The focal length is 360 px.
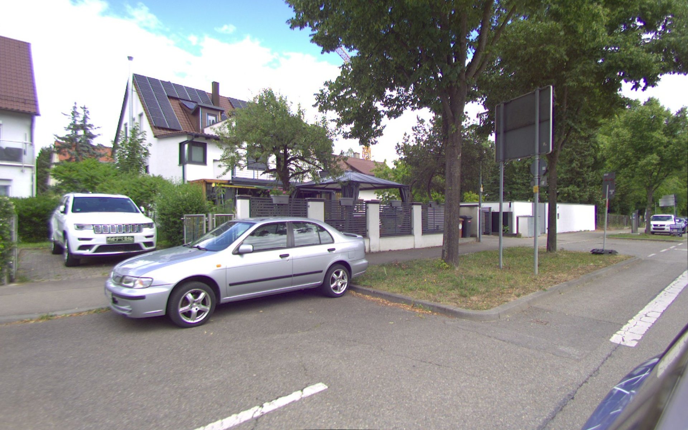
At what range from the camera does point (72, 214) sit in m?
8.66

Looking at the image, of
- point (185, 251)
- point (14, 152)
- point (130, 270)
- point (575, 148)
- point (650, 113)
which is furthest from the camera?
point (575, 148)

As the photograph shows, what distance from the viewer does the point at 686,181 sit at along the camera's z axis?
188 ft

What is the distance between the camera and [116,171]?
597 inches

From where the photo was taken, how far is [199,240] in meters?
5.83

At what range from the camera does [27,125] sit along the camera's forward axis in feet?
58.4

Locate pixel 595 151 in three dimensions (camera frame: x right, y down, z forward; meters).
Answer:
(26.21, -5.90, 36.48)

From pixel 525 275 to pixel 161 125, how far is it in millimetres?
22277

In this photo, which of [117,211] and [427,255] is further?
[427,255]

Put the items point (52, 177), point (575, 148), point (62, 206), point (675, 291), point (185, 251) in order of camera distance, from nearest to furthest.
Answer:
point (185, 251) → point (675, 291) → point (62, 206) → point (52, 177) → point (575, 148)

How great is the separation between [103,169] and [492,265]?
14756 millimetres

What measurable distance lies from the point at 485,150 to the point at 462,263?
8.15 metres

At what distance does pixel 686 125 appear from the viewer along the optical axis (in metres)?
23.1

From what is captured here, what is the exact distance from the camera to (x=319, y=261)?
5946mm

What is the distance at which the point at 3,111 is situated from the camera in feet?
56.3

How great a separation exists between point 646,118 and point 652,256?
1638 centimetres

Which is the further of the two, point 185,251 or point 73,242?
point 73,242

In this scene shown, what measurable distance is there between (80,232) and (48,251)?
14.1ft

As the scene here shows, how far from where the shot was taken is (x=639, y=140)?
2379cm

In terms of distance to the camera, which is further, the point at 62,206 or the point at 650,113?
the point at 650,113

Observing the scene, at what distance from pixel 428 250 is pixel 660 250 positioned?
33.3 ft

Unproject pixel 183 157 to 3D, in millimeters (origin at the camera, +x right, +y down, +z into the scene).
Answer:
(-8303, -2721, 18936)

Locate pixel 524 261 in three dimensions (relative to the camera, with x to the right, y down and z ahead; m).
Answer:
(5.25, 1.36, 10.07)
